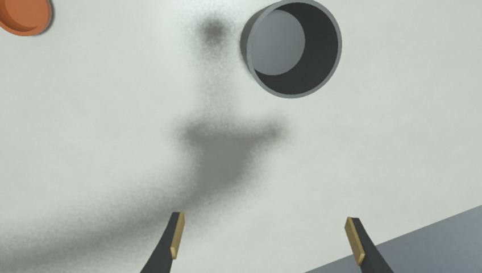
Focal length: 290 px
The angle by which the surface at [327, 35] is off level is 89 deg.
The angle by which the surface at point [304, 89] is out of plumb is 1 deg.
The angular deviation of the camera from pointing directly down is 22 deg.
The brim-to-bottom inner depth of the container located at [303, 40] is 91 mm.
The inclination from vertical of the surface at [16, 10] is 90 deg.
